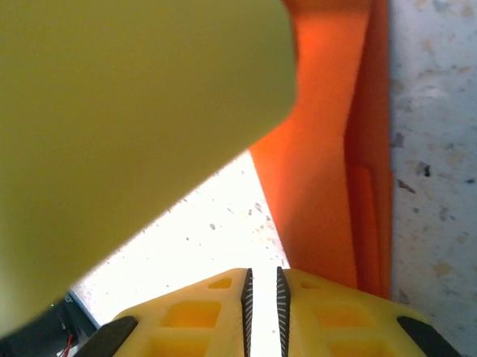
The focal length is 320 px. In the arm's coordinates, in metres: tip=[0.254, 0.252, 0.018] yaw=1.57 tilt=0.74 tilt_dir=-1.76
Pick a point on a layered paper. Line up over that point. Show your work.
Layered paper: at (324, 172)
Spot straight below the gripper: (289, 265)
Gap right in the picture ≈ 0.013 m
Gap up in the picture ≈ 0.037 m
Picture right, in the arm's axes = (cos(yaw), sin(yaw)) = (cos(1.57), sin(1.57)) = (0.001, 1.000)
Picture up, in the arm's axes = (-sin(yaw), cos(yaw)) = (-1.000, 0.001)
Move = gap right × picture right + gap up × picture up = 0.013 × (0.001, 1.000) + 0.037 × (-1.000, 0.001) = (-0.037, 0.013) m
Target = tip + move = (0.254, 0.252) + (-0.037, 0.013) = (0.217, 0.265) m
Distance to move = √((-0.037)² + 0.013²) = 0.039 m
Already lined up (within 0.02 m)? 0.039 ≥ 0.02, so no
